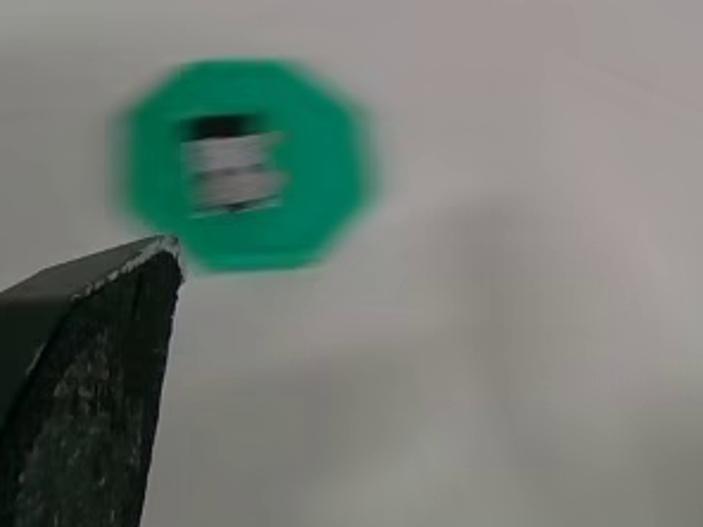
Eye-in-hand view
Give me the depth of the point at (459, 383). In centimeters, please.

Measured from the camera, the point at (459, 383) is 16.8 cm away.

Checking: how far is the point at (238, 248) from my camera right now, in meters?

The z-distance from the camera to the point at (238, 248) is 0.169 m.

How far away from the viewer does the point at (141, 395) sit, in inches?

The point at (141, 395) has a depth from the camera of 3.6 in.

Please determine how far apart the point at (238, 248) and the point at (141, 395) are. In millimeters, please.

Between the point at (238, 248) and the point at (141, 395), the distance is 78 mm.

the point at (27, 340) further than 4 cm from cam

Yes.

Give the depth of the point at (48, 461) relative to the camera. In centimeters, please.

The depth of the point at (48, 461) is 7.0 cm.

